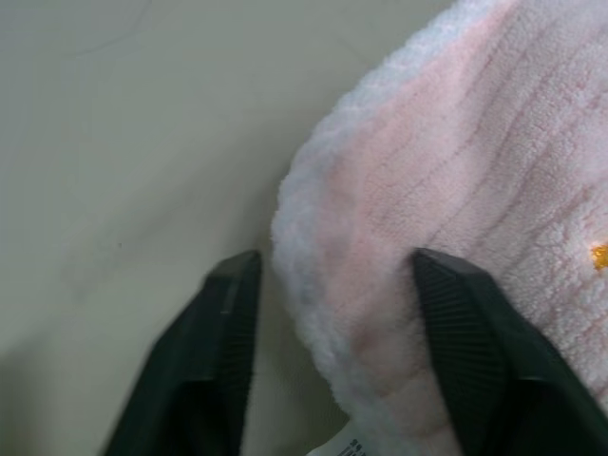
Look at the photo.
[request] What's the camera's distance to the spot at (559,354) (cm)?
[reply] 6.3cm.
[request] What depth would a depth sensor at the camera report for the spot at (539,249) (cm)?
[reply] 9.0cm.
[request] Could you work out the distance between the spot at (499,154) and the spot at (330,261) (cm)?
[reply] 5.3cm.
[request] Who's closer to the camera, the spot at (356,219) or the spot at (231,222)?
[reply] The spot at (356,219).
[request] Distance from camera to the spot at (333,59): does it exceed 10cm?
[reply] Yes.
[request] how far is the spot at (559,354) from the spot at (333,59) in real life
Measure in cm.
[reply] 12.1cm.
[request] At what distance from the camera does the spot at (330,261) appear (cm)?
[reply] 8.9cm.
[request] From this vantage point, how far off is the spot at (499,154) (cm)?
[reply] 9.8cm.
